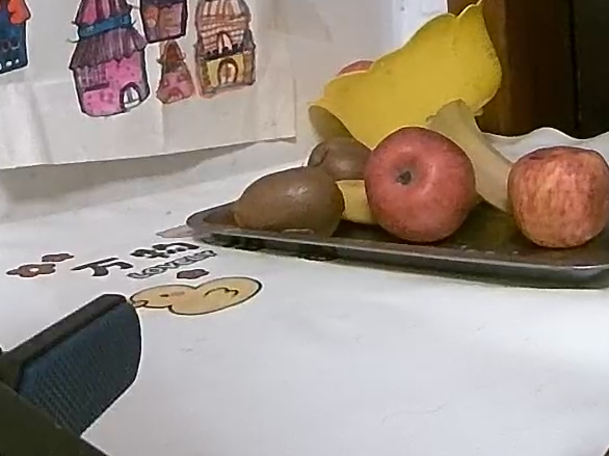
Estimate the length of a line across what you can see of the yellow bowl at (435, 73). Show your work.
Actual size ≈ 18.0 cm
Opposite edges: (331, 117), (494, 49)
Size in the image = √((494 − 331)² + (117 − 49)²) = 177 px
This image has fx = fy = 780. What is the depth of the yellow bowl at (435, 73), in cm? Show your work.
Distance = focal length × actual size ÷ size in the image = 780 × 18.0 ÷ 177 = 79.3 cm
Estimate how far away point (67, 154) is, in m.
0.59
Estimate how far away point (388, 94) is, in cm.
75.1
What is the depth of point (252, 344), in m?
0.32
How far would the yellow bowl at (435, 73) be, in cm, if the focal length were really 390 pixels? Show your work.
Distance = focal length × actual size ÷ size in the image = 390 × 18.0 ÷ 177 = 39.7 cm
